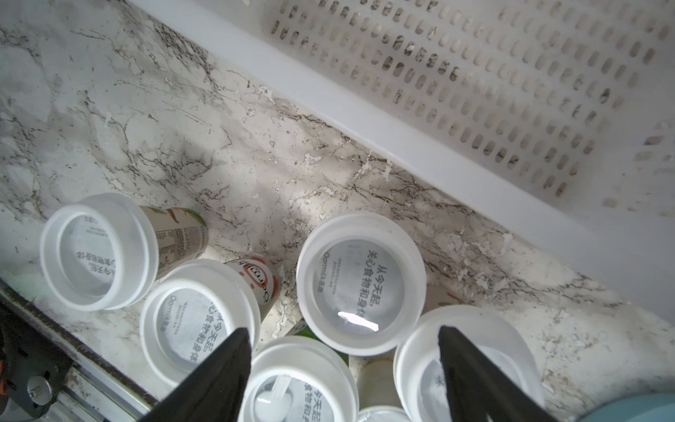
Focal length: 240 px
Question: Could you estimate how far the yogurt jar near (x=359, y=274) is from the gripper's fingertips in each direction? Please give signed x, y, z in centimetres, where the axes are x right, y down, z forward.
Answer: (1.0, -1.9, 2.9)

